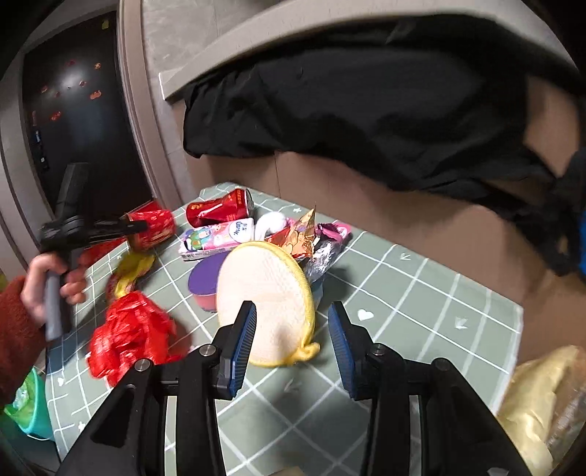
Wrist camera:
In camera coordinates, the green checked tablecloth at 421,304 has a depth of 8.1 inches.
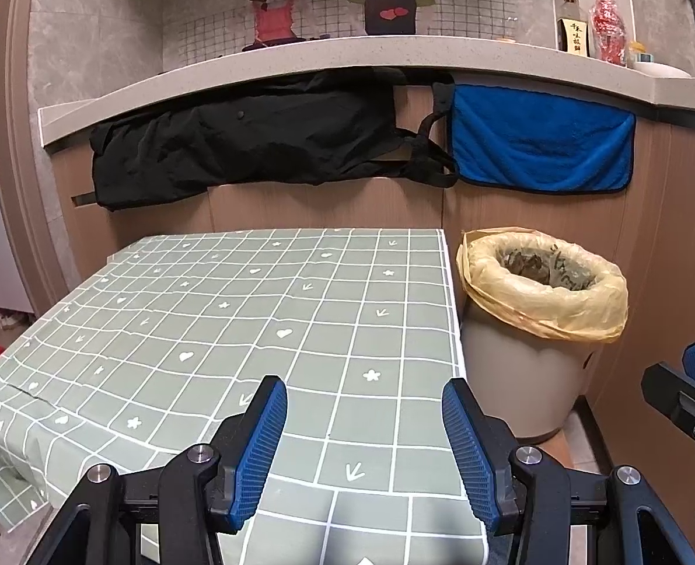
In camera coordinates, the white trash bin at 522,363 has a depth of 17.3 inches.
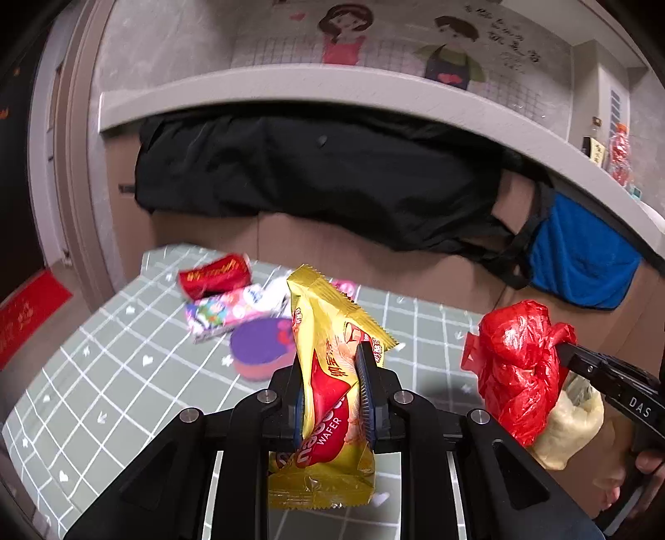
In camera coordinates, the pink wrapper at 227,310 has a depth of 11.8 inches.
